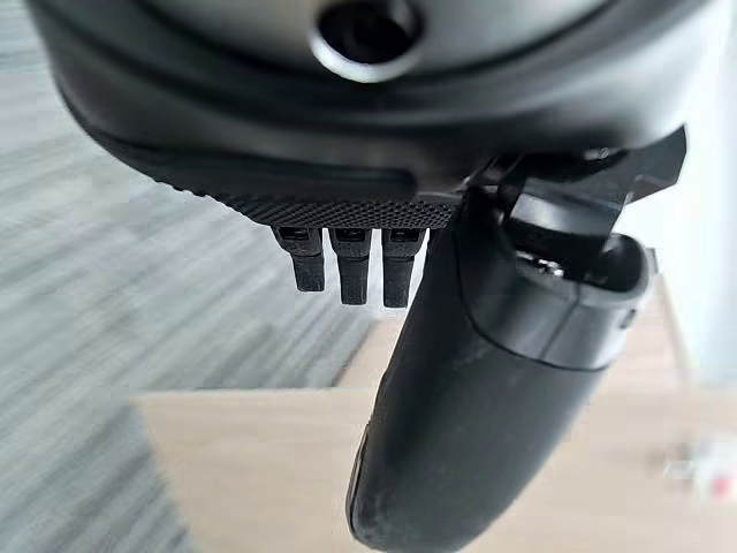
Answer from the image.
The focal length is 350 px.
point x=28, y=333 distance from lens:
50.1 cm.
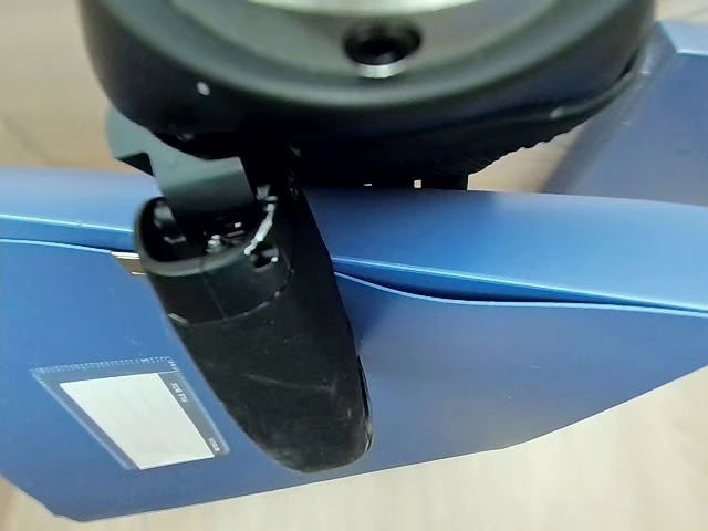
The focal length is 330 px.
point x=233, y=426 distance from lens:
13.8 cm.
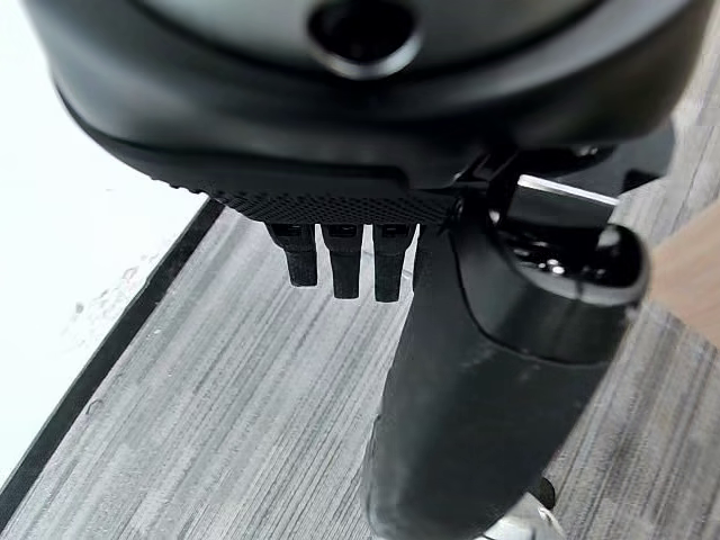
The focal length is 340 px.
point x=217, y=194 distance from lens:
7.0 cm.
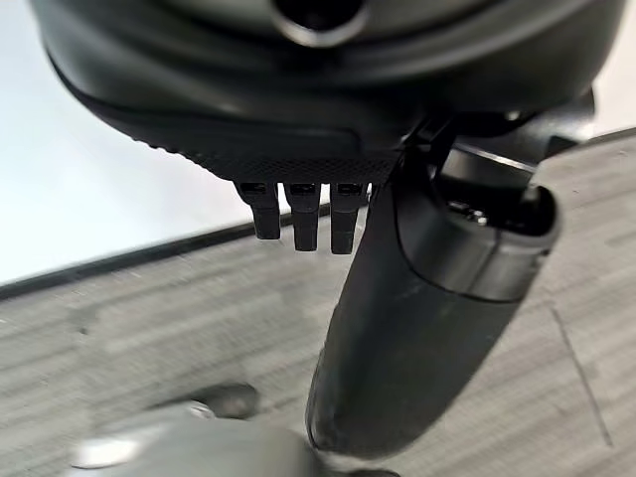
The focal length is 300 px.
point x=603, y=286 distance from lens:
66.4 cm.
